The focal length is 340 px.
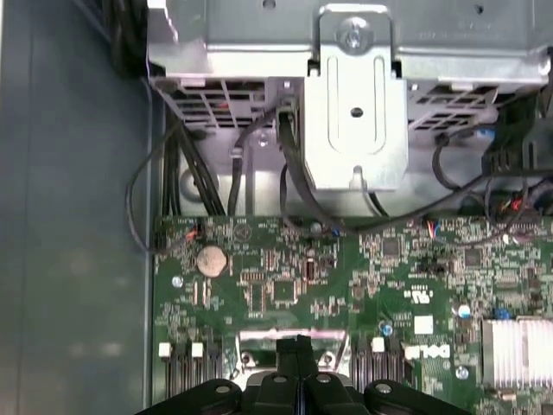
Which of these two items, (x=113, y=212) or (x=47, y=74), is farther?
(x=113, y=212)

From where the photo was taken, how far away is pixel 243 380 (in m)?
0.228

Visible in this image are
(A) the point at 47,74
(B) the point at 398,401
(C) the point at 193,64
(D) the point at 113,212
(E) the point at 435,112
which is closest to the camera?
(B) the point at 398,401

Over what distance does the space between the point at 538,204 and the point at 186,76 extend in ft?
0.821

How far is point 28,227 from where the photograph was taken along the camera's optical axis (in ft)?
0.384

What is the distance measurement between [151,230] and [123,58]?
0.358 feet

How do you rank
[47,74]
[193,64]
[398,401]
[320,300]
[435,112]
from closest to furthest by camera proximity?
1. [398,401]
2. [47,74]
3. [193,64]
4. [435,112]
5. [320,300]

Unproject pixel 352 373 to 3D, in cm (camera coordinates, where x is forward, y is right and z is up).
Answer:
(22.6, 5.1, -10.8)

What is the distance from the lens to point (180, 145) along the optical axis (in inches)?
9.66

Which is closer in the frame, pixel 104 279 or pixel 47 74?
pixel 47 74

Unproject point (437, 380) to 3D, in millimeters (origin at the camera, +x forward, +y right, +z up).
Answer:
(234, 112, -117)

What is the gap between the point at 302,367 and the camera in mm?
121

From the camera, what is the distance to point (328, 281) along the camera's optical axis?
0.235 metres

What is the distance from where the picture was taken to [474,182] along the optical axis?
22.1 centimetres

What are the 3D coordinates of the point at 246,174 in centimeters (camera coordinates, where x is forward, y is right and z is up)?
(25.2, -2.1, 2.7)

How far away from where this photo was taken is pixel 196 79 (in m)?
0.163

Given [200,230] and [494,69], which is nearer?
[494,69]

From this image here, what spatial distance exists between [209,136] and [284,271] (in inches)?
4.48

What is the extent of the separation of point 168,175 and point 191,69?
10.7 cm

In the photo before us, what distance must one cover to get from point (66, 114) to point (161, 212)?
113 mm

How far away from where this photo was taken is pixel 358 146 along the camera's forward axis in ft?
0.516

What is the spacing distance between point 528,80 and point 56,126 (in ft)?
0.698

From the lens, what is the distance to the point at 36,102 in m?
0.121
